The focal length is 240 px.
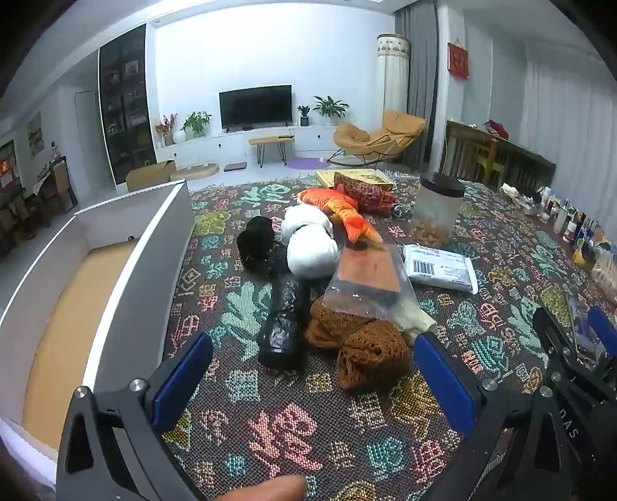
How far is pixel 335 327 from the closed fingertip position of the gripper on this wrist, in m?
0.083

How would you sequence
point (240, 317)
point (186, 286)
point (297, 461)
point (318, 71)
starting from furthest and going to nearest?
1. point (318, 71)
2. point (186, 286)
3. point (240, 317)
4. point (297, 461)

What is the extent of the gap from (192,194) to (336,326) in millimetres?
569

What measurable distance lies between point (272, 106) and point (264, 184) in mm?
2426

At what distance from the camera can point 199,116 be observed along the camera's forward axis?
223.9 cm

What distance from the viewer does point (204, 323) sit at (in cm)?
26.0

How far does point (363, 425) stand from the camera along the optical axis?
173 mm

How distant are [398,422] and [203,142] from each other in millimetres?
3043

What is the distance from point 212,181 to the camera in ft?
7.192

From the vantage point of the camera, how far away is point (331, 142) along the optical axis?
2.583m

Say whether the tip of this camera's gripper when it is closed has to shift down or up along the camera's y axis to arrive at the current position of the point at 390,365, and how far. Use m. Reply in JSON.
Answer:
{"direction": "down", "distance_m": 0.047}

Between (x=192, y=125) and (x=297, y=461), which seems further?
(x=192, y=125)

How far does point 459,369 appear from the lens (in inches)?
2.82

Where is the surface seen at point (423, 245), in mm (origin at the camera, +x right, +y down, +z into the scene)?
(197, -35, 384)

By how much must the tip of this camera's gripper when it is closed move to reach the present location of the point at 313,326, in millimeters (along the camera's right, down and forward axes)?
(2, 26, 102)

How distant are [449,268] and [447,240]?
0.096 metres

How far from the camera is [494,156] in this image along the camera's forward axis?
4.712ft

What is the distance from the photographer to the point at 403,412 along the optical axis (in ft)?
0.587

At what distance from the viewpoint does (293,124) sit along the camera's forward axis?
251.1cm

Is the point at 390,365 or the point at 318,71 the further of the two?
the point at 318,71

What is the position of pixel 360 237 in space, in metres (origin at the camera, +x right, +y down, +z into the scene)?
(0.069, -0.039, 0.332)

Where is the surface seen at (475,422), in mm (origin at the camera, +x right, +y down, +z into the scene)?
(50, 49, 48)

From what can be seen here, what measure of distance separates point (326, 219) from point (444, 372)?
285 millimetres

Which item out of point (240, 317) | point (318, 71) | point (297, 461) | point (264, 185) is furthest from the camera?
point (318, 71)

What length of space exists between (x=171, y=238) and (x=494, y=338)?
470 millimetres

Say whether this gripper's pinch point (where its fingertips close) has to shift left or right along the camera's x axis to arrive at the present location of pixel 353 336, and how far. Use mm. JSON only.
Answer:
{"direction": "right", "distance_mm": 36}

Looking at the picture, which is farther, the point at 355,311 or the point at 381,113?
the point at 381,113
